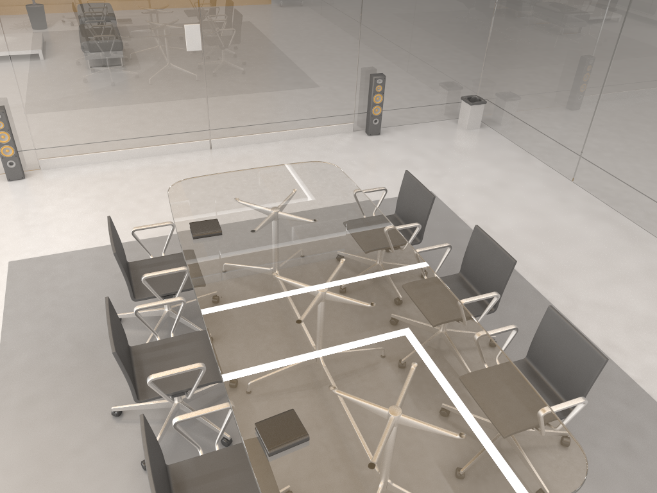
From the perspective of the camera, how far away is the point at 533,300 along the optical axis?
433cm

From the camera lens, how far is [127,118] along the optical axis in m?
5.75

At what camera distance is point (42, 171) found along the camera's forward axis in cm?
569

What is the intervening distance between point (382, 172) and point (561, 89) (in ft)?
6.66

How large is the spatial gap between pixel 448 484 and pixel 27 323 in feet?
10.0

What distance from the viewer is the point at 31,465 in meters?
3.02

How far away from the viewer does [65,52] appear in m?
5.22

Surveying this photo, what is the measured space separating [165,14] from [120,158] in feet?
5.05

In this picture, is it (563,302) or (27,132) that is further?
(27,132)

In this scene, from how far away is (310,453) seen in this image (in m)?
2.32

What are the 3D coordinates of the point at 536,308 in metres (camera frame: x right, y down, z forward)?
(1.56, 0.46, 4.26)

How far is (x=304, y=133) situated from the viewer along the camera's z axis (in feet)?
21.6

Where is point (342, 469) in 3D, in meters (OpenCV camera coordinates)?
(0.06, 0.89, 2.27)

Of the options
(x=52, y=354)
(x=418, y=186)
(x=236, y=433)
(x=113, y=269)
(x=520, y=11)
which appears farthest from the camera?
(x=520, y=11)

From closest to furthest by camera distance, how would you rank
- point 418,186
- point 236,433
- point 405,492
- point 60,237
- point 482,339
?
point 405,492 < point 482,339 < point 236,433 < point 418,186 < point 60,237

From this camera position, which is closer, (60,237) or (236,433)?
(236,433)

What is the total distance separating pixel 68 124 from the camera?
5.58m

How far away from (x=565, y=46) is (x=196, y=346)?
479 centimetres

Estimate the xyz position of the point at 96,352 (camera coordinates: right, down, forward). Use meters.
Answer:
(-1.51, 0.69, 3.70)

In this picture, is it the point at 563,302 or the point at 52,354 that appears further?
the point at 563,302

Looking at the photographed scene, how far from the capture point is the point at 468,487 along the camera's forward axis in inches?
87.7

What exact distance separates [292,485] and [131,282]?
6.35 feet

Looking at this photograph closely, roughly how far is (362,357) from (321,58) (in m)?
4.27
